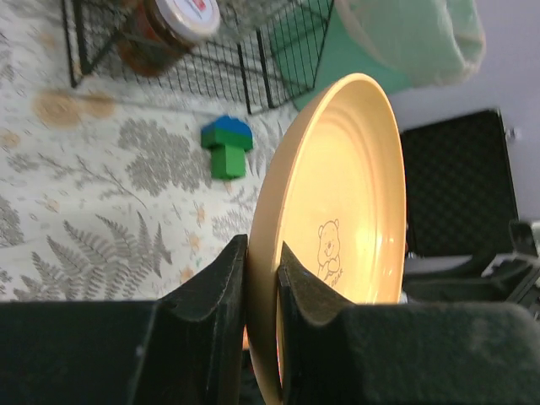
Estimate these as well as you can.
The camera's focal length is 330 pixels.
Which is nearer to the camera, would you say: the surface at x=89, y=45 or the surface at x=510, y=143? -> The surface at x=89, y=45, I think.
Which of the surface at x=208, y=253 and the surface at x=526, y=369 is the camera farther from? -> The surface at x=208, y=253 lies farther out.
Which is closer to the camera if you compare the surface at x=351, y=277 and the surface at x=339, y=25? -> The surface at x=351, y=277, it seems.
